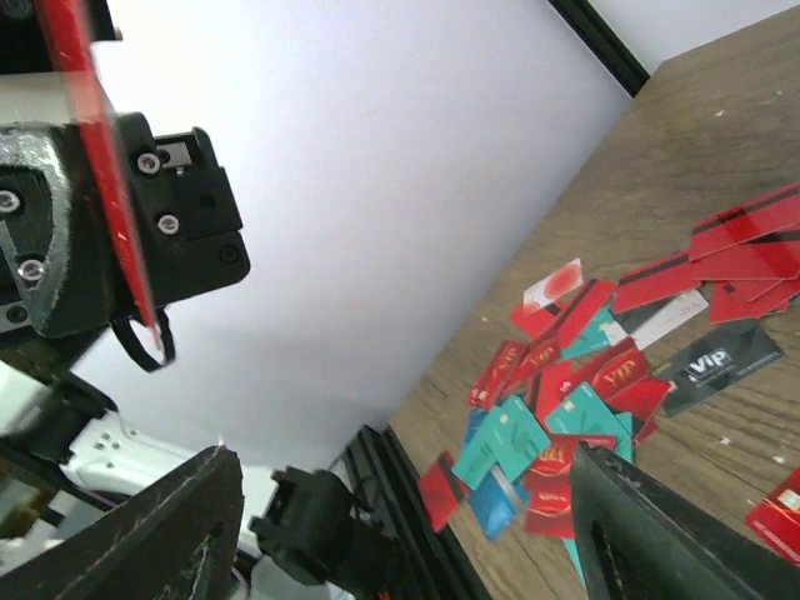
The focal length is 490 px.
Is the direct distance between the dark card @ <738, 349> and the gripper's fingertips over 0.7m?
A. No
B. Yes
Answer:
A
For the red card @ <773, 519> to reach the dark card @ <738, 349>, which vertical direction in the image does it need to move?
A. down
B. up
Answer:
B
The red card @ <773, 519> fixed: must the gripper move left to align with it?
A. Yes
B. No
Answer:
B
